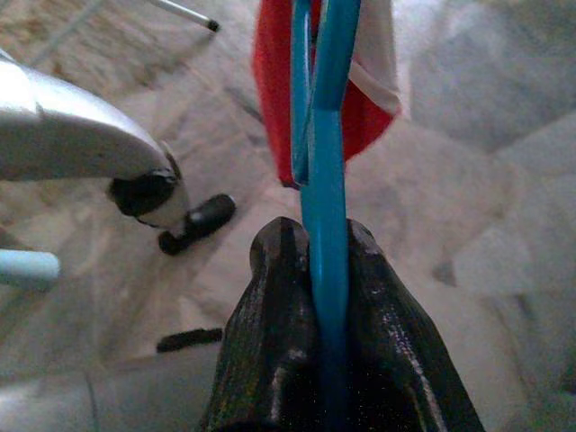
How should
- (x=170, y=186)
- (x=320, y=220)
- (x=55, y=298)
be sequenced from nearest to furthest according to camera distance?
(x=320, y=220) < (x=170, y=186) < (x=55, y=298)

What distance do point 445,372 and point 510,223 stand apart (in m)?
0.75

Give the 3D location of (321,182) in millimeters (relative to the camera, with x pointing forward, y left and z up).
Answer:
(74, -7, 7)

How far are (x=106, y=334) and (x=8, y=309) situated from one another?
10.41 inches

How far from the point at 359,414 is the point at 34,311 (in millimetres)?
955

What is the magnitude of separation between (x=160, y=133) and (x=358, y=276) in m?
0.85

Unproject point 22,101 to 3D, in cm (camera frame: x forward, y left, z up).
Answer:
(25.9, 19.1, 8.5)

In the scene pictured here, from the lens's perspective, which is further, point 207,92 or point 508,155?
point 207,92

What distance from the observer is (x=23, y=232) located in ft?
2.79

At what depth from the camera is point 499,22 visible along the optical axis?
811 mm

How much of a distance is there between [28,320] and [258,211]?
0.57m

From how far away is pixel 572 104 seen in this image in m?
0.75

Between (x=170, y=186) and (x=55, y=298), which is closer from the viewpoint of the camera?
(x=170, y=186)

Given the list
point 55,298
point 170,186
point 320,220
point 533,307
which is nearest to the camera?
point 320,220

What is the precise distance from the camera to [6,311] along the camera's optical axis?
0.81m

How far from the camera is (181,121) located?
835 mm

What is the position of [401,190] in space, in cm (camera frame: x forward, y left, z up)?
(73.5, -23.0, 5.7)

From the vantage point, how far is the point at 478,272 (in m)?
0.68

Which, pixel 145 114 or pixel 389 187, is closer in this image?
pixel 389 187

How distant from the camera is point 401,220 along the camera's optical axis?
0.72 metres

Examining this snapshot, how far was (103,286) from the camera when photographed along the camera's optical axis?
0.78 metres

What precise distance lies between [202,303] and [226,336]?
69.9 centimetres

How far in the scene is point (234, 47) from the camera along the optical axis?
0.85 m
